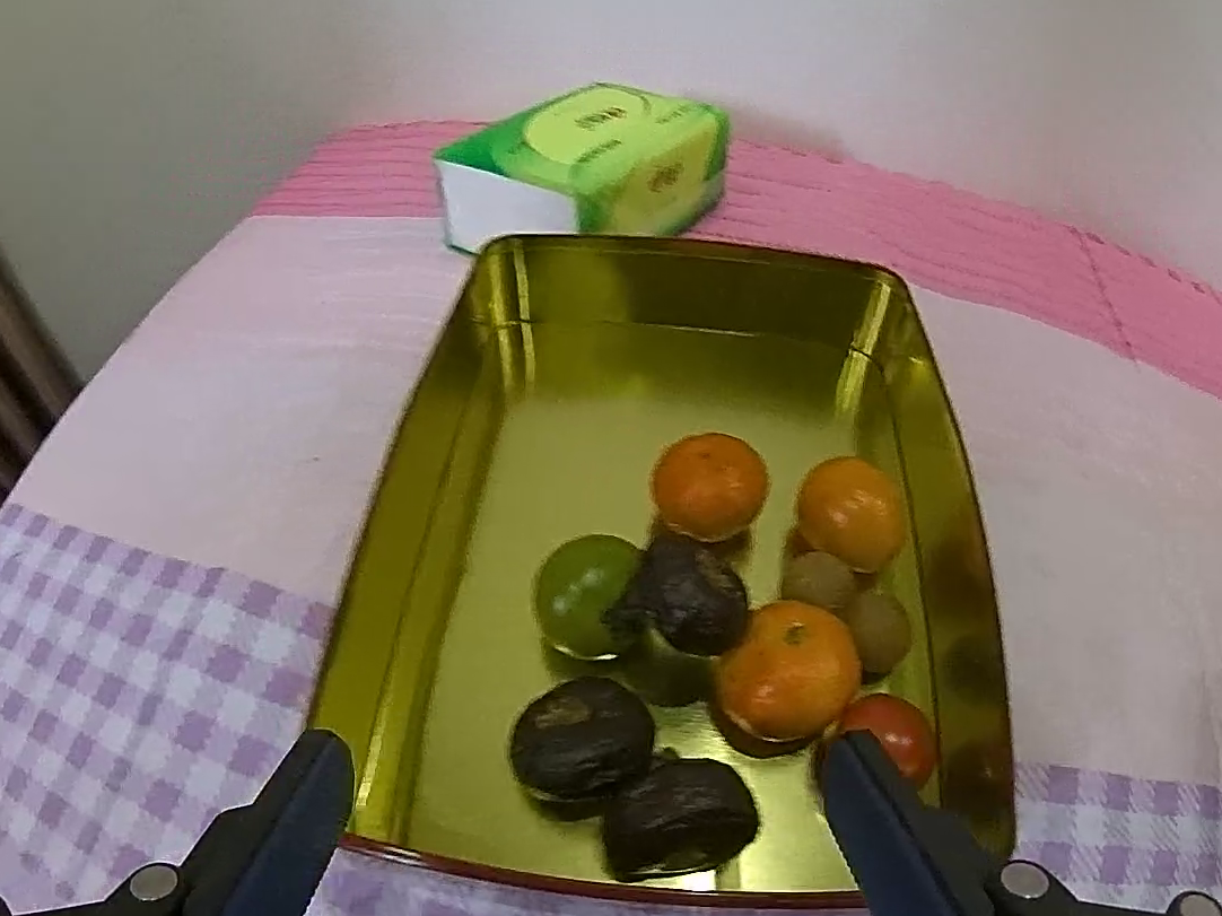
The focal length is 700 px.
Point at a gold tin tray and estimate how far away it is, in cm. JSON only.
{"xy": [424, 507], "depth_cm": 23.0}
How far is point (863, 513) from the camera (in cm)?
21.1
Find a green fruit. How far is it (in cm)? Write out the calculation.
Pixel: (587, 592)
Edge pixels: (576, 661), (590, 535)
Size in pixels = sqrt((590 - 576)**2 + (661 - 535)**2) = 127 px
Physical size ~ 3.7 cm
Distance from the camera = focal length * physical size / size in pixels = 700 * 3.7 / 127 = 20.4 cm
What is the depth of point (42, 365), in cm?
81.0
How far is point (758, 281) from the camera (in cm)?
27.1
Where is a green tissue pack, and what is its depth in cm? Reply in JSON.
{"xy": [587, 168], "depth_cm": 27.7}
